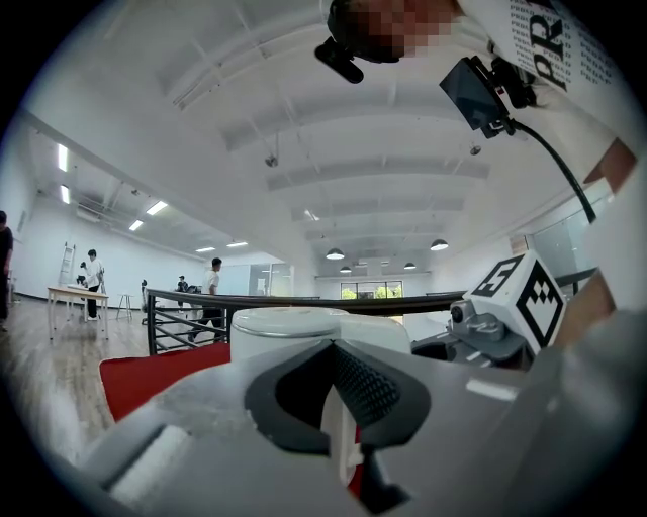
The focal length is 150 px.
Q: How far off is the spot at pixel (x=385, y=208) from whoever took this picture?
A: ~329.1cm
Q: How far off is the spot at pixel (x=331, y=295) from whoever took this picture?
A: ~525.5cm
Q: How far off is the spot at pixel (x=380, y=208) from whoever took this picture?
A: ~330.4cm
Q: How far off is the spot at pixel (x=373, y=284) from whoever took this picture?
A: ~514.8cm
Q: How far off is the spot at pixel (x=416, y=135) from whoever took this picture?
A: ~185.1cm
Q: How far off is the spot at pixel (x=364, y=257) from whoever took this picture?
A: ~520.8cm
